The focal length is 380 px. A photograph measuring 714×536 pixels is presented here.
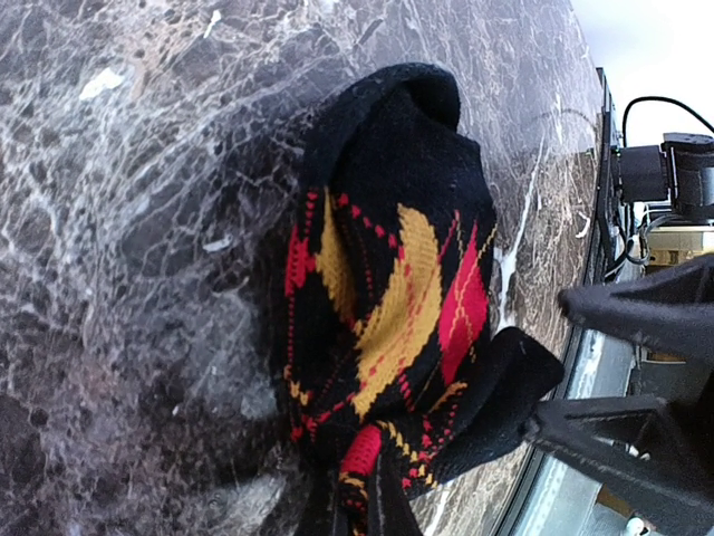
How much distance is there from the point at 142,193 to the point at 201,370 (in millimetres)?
37

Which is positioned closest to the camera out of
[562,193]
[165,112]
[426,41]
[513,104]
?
[165,112]

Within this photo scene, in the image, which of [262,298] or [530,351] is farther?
[530,351]

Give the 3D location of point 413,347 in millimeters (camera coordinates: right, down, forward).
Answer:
(16, 19, 93)

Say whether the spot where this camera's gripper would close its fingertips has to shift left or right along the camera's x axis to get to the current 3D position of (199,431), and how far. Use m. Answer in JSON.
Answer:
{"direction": "left", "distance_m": 0.034}

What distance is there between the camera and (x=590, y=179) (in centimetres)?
29.3

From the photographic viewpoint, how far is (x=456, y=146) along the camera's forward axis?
104 millimetres

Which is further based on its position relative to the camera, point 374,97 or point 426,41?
point 426,41

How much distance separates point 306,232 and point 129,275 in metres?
0.034

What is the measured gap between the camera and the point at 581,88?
0.980 ft

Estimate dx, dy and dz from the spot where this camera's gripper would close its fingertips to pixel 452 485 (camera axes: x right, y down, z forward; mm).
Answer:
(42, 37, 48)

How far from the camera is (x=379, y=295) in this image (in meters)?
0.076

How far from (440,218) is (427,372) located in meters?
0.043

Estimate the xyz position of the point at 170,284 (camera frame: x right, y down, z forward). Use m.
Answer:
(-0.034, 0.003, 0.068)

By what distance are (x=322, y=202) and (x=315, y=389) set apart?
0.039m

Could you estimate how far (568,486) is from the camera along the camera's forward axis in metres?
0.293

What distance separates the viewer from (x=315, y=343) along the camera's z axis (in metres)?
0.078

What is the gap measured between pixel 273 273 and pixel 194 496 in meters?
0.054

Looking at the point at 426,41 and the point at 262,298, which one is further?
the point at 426,41

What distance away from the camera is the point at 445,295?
0.100 meters

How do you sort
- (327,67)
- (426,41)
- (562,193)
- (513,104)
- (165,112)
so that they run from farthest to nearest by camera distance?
(562,193), (513,104), (426,41), (327,67), (165,112)

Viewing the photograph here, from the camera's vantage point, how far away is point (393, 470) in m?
0.081

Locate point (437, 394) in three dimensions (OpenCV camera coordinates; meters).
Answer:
(0.027, 0.037, 0.108)

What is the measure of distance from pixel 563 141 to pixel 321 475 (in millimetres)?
264

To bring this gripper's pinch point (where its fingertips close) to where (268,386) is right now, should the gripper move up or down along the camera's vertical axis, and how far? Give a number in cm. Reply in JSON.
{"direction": "up", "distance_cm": 2.7}

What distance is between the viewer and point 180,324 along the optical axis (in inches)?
2.74

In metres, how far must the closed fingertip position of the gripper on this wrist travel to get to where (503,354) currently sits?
0.057
